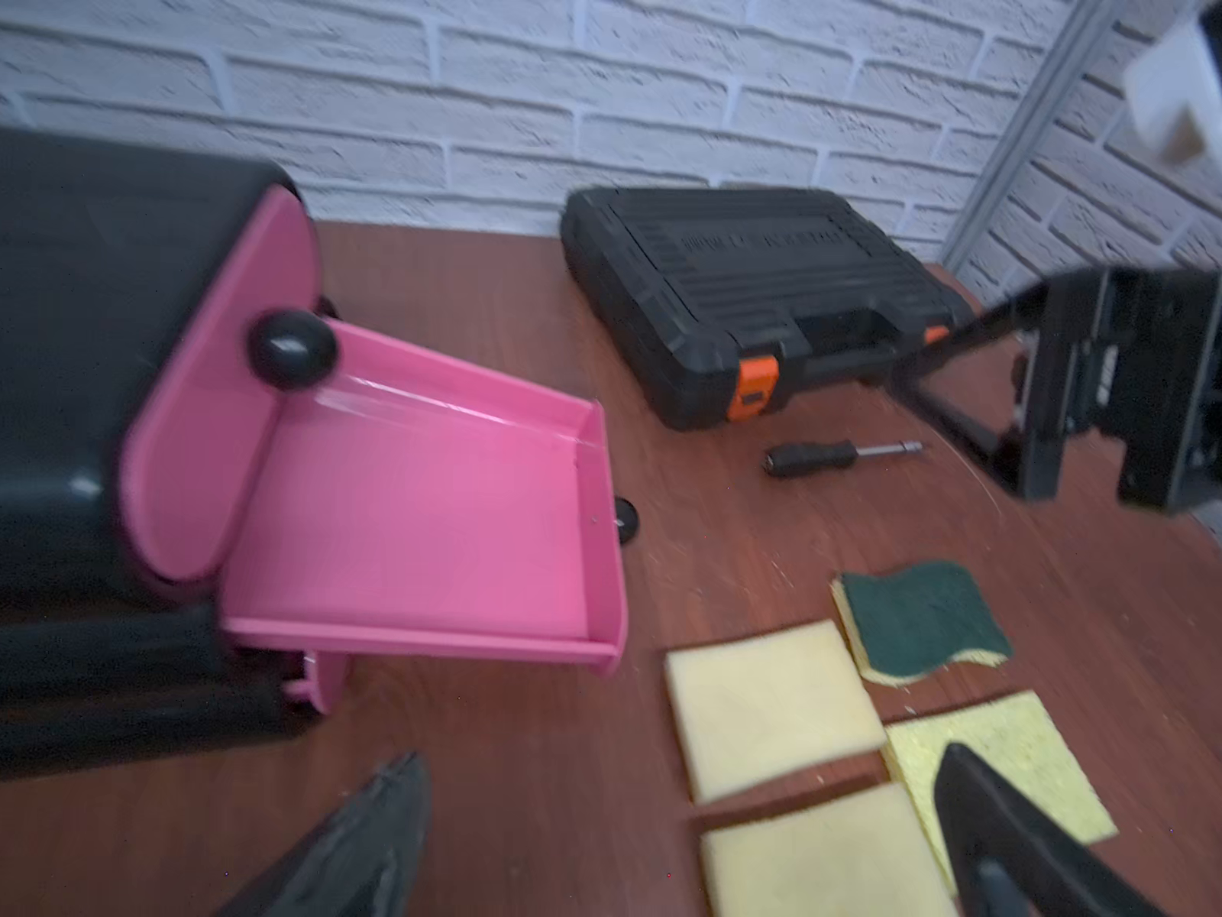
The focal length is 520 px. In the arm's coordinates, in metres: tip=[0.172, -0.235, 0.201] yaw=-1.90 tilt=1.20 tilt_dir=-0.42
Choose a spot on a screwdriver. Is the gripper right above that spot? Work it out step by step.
Screwdriver: at (792, 460)
Going straight down, the gripper lands at: (588, 881)
Error right in the picture ≈ 0.131 m
Error up in the picture ≈ 0.258 m
Picture right, in the arm's axes = (cos(yaw), sin(yaw)) = (cos(-1.90), sin(-1.90)) = (-0.323, -0.946)
Picture up, in the arm's axes = (-sin(yaw), cos(yaw)) = (0.946, -0.323)
Move = error right * picture right + error up * picture up = 0.131 * (-0.323, -0.946) + 0.258 * (0.946, -0.323) = (0.202, -0.207) m
Target = tip + move = (0.172, -0.235) + (0.202, -0.207) = (0.374, -0.442) m
Length of the move = sqrt(0.202^2 + (-0.207)^2) = 0.289 m
Lined up (within 0.02 m)? 0.289 >= 0.02, so no
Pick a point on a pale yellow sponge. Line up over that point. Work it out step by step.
Pale yellow sponge: at (771, 704)
Going straight down, the gripper lands at: (588, 881)
Error right in the picture ≈ 0.090 m
Error up in the picture ≈ 0.074 m
Picture right, in the arm's axes = (cos(yaw), sin(yaw)) = (cos(-1.90), sin(-1.90)) = (-0.323, -0.946)
Picture up, in the arm's axes = (-sin(yaw), cos(yaw)) = (0.946, -0.323)
Move = error right * picture right + error up * picture up = 0.090 * (-0.323, -0.946) + 0.074 * (0.946, -0.323) = (0.041, -0.109) m
Target = tip + move = (0.172, -0.235) + (0.041, -0.109) = (0.213, -0.344) m
Length of the move = sqrt(0.041^2 + (-0.109)^2) = 0.116 m
Lined up to begin with (within 0.02 m)? 0.116 >= 0.02, so no
